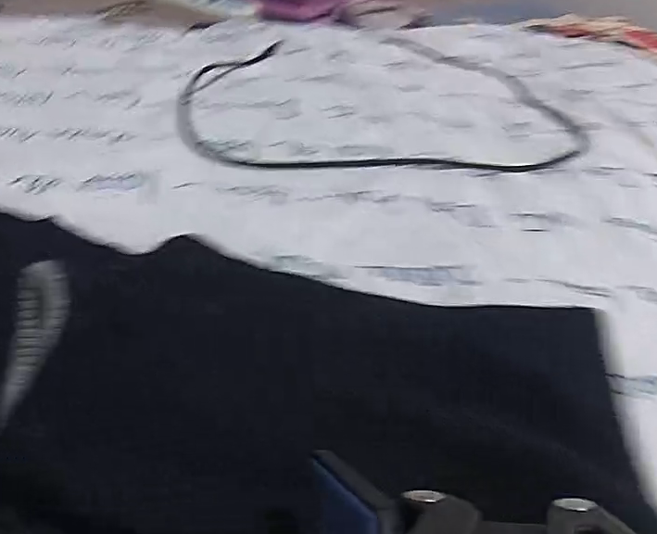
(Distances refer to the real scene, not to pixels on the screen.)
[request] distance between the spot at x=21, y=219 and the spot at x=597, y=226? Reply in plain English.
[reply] Close to 28.9 centimetres.
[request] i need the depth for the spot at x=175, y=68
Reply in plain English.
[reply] Around 50.0 centimetres.
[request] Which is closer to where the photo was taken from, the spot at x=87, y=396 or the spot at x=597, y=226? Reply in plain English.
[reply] The spot at x=87, y=396 is in front.
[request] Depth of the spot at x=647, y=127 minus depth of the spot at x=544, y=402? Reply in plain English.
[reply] About 26.5 centimetres further away.
